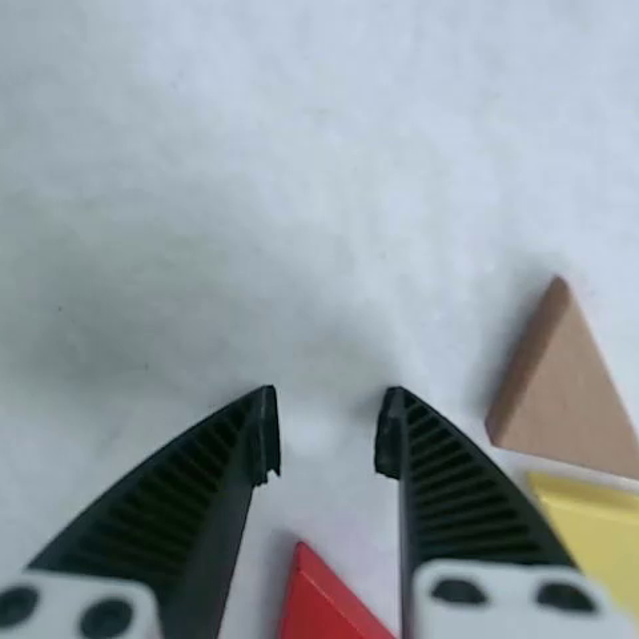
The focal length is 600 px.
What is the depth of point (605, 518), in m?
0.121
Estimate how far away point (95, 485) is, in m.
0.136
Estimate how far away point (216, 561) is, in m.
0.094
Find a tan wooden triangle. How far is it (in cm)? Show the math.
Pixel: (566, 386)
Edge pixels: (488, 432), (610, 377)
Apparent span = √((610 - 488)² + (432 - 377)²) = 134 px
True span ≈ 2.4 cm
Distance from the camera = focal length · true span / apparent span = 600 · 2.4 / 134 = 10.7 cm
